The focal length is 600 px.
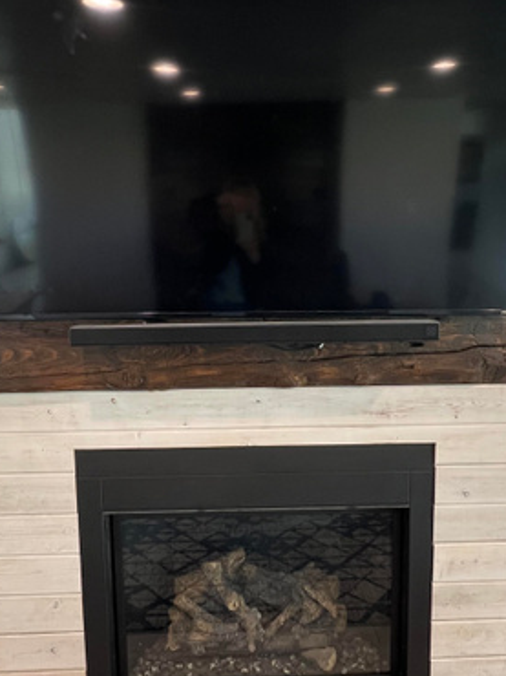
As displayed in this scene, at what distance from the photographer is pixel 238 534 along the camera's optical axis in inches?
75.3

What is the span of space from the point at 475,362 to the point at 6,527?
1.41 m

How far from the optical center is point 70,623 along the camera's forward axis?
5.64 feet

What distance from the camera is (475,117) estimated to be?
5.10ft

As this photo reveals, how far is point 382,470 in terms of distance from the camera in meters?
1.71

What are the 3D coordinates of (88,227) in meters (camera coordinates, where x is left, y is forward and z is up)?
(0.42, 1.57, 0.28)

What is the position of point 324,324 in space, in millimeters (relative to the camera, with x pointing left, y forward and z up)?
(-184, 1540, 32)

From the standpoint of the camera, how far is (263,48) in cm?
152

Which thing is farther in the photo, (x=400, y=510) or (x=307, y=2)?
(x=400, y=510)

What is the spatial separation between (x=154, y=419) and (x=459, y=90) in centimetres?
119

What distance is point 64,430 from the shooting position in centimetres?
169

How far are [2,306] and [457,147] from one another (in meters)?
1.26

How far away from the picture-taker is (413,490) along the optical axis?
1715 millimetres

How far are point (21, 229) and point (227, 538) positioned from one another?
1.11m

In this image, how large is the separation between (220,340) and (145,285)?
0.25 meters

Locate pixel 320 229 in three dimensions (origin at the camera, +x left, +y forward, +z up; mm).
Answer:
(-177, 1573, 279)

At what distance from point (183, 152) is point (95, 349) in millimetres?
572

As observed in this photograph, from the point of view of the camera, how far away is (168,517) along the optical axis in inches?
71.1

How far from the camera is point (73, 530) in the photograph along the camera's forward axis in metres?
1.70
